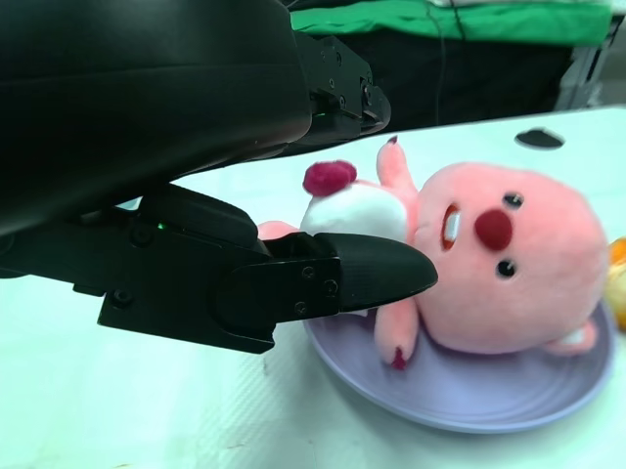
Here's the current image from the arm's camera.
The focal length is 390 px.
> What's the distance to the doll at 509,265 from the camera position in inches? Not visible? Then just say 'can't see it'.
About 7.9 in.
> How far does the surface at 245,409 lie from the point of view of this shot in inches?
About 9.5 in.
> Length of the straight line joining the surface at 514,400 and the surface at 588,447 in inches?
About 1.7 in.
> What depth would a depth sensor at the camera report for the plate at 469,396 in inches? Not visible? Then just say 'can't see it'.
About 9.4 in.
